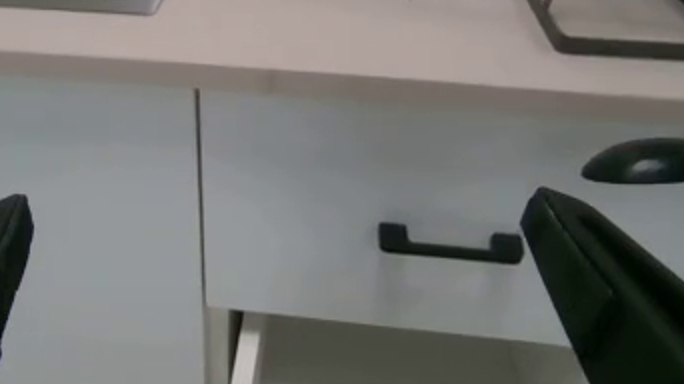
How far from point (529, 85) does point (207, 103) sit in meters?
0.20

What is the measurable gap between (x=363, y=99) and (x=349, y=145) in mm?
47

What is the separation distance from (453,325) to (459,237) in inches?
3.74

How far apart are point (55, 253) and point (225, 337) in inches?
6.56

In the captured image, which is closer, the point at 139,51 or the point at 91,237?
the point at 139,51

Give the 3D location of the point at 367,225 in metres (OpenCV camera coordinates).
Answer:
(0.016, 0.025, 0.494)

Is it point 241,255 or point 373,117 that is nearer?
point 373,117

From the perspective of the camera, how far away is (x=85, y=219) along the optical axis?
488 millimetres

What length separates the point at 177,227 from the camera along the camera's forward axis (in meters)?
0.49

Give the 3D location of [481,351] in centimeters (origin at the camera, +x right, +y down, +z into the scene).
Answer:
(15.6, 18.4, 77.3)

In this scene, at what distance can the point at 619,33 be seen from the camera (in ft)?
1.59

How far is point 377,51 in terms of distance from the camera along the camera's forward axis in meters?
0.43

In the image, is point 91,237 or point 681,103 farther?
point 91,237

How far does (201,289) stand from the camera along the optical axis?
1.744ft

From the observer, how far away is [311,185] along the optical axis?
472mm

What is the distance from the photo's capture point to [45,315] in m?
0.55

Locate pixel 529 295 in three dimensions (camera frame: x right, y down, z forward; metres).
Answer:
(0.143, 0.082, 0.537)

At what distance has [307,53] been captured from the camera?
1.390 feet

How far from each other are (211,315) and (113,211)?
133 millimetres

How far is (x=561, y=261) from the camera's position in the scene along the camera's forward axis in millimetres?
127

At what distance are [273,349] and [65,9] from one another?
429mm
